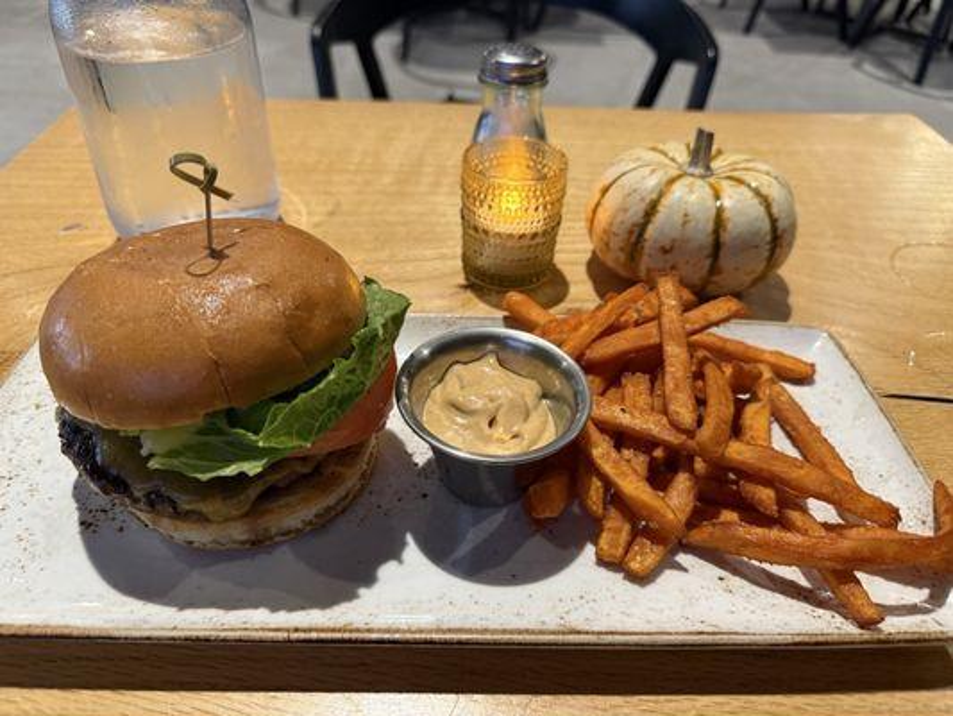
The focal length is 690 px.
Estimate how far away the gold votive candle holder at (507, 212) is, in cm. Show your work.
Opposite edges: (514, 135), (514, 288)
Physical span ≈ 8.3 cm
Span in pixels = 288 − 135 = 153 px
Depth = focal length × physical span / span in pixels = 690 × 8.3 / 153 = 37.4 cm
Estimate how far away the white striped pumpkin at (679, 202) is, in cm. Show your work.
Opposite edges: (587, 212), (797, 211)
Physical span ≈ 10.9 cm
Span in pixels = √((797 − 587)² + (212 − 211)²) = 210 px
Depth = focal length × physical span / span in pixels = 690 × 10.9 / 210 = 35.8 cm
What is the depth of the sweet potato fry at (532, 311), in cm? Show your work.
Opposite edges: (503, 296), (546, 325)
Physical span ≈ 2.5 cm
Span in pixels = √((546 − 503)² + (325 − 296)²) = 52 px
Depth = focal length × physical span / span in pixels = 690 × 2.5 / 52 = 33.2 cm
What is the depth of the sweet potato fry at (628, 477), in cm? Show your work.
Opposite edges: (582, 434), (676, 537)
Physical span ≈ 5.1 cm
Span in pixels = √((676 − 582)² + (537 − 434)²) = 139 px
Depth = focal length × physical span / span in pixels = 690 × 5.1 / 139 = 25.3 cm
